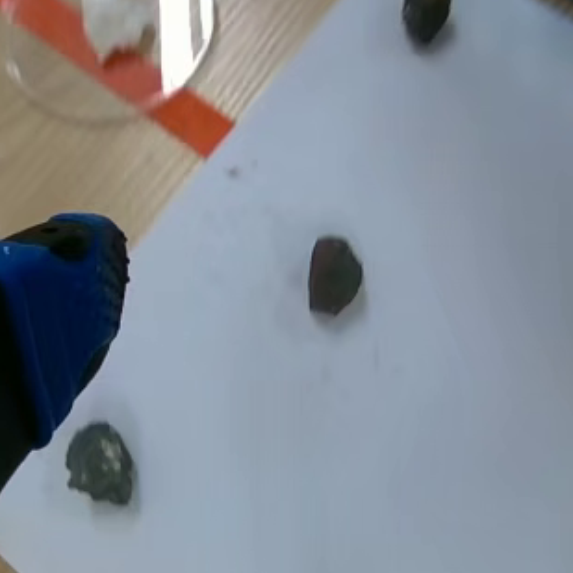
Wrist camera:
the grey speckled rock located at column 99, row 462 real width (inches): 0.9
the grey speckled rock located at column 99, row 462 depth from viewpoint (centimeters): 24.4
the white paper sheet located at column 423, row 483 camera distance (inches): 10.0
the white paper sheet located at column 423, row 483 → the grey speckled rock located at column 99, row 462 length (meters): 0.111
